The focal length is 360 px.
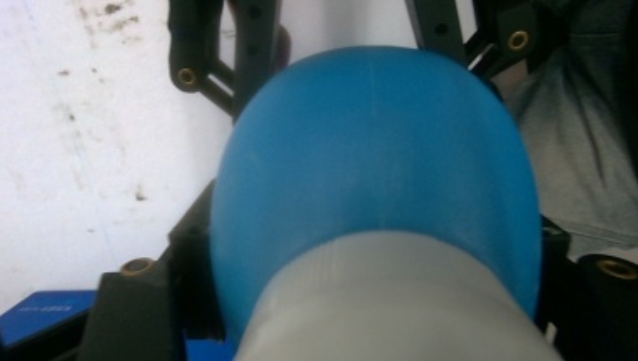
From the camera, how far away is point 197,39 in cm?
10.1

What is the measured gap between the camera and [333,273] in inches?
2.42

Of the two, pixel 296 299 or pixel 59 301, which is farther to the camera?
pixel 59 301

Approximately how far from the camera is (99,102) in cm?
26.4

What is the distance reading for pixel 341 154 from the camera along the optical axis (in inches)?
3.13

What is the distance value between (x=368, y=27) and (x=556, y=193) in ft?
0.849

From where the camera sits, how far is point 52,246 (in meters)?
0.308

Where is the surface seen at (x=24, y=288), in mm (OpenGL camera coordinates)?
(-270, -99, -326)

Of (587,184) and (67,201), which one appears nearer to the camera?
(67,201)

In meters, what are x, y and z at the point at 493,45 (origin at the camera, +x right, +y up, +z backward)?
(0.050, 0.038, -0.104)

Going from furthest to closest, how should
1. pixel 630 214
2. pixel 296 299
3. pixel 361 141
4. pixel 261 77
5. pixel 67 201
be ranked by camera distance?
1. pixel 630 214
2. pixel 67 201
3. pixel 261 77
4. pixel 361 141
5. pixel 296 299

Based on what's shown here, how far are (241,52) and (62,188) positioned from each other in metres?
0.266

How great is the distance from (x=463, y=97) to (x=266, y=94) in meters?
0.047

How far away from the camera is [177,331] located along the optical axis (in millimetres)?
67

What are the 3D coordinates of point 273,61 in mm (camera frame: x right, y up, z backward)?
(-14, 35, -107)

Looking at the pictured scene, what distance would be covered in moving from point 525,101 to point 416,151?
38.8 cm

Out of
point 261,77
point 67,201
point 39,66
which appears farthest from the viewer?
point 67,201

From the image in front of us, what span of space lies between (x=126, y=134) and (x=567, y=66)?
1.412 ft

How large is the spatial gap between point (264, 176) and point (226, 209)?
0.013 metres

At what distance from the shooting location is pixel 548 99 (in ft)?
1.248

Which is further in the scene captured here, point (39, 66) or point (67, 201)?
point (67, 201)

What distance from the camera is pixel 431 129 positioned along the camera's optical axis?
80 millimetres

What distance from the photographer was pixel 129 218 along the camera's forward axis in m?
0.293
